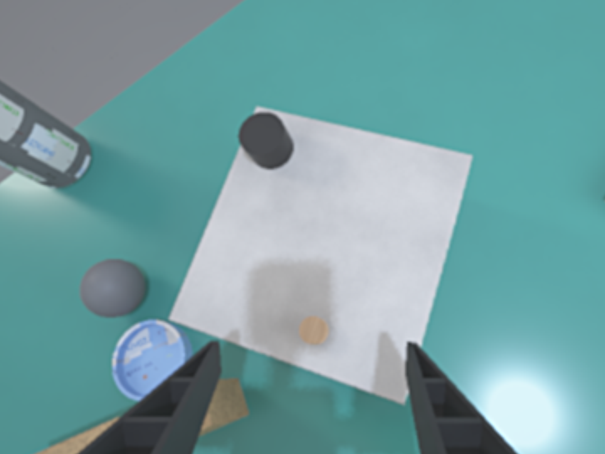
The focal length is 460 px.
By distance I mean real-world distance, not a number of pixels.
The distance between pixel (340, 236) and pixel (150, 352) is 0.179 metres.
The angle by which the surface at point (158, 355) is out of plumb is 90 deg.
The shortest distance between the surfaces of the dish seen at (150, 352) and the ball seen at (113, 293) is 0.011 metres.
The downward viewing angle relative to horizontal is 69 deg.
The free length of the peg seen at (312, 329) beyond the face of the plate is 0.008 metres.
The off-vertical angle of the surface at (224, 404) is 0 deg.
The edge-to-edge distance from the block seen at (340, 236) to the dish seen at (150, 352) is 0.024 metres.
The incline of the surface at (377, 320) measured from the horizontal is 0 deg.
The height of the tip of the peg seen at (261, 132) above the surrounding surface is 0.022 metres.
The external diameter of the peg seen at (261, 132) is 0.028 metres.
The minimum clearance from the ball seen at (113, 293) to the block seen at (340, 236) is 0.059 metres.
